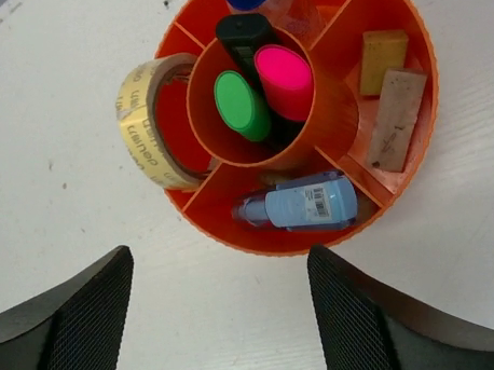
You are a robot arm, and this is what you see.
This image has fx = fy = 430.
[request] State the lateral offset of the pink highlighter located at (284, 70) with respect to the gripper tips. Give it in millimeters.
[reply] 25 to the right
[request] tcp to the pink highlighter located at (284, 70) along the approach axis, how far
Give it in millimeters.
[reply] 62
